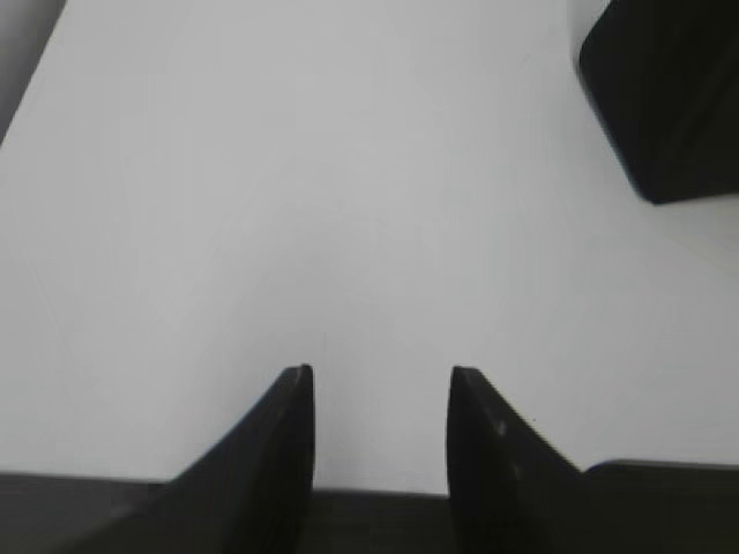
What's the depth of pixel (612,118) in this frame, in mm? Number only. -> 429
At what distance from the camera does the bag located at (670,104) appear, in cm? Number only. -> 37.7
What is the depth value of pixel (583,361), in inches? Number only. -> 13.7
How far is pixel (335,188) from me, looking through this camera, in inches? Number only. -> 15.9
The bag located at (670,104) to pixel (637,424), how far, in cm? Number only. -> 20.7
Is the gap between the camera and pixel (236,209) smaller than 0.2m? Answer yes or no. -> no
